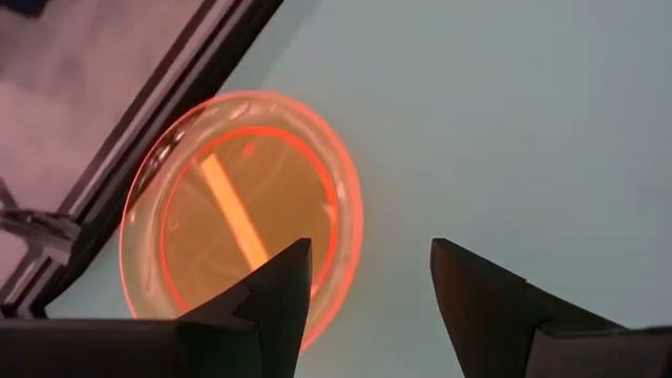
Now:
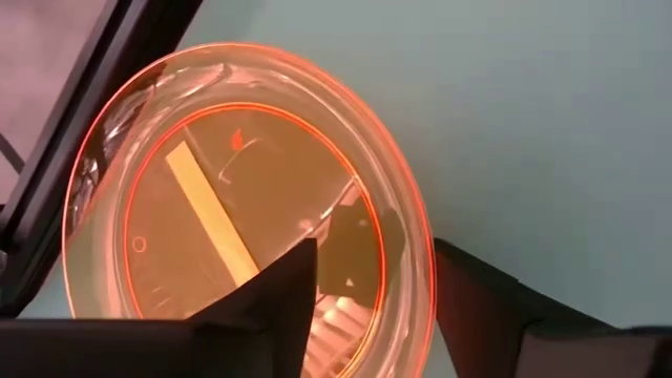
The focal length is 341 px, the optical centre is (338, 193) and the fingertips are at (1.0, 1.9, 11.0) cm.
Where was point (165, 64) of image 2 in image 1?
[207, 105]
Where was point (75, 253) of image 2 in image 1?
[127, 232]
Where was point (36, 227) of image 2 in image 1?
[102, 211]
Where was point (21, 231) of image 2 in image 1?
[91, 214]
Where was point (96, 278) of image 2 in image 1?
[139, 250]
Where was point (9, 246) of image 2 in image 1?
[81, 224]
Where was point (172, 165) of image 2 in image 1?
[205, 169]
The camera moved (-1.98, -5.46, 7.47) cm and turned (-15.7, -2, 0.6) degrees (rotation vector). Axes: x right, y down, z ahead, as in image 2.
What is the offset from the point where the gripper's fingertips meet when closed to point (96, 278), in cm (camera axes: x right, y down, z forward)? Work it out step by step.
Same point in image 1: (139, 250)
Lens distortion: small
With the camera's turn undone = (139, 250) rotated by (15.7, 2, -0.6) degrees = (156, 158)
Parallax in y = 158 − 278 = -120 px
Pixels from centre = 158 − 193 = -35 px
Depth = (focal length × move down − pixels from centre × move ahead) / parallax = (341 × (-5.46) − (-35) × 7.47) / (-120) = (-1861.86 − (-261.45)) / (-120) = -1600.41 / (-120) = 13.3 cm
Right of the camera ≈ -9.6 cm
Down from the camera ≈ 3.4 cm
From the fingertips = (right, down, depth) − fingertips = (-9.6, 3.4, 13.3) − (1.0, 1.9, 11.0) = (-10.6, 1.5, 2.3) cm
Between the fingers? no
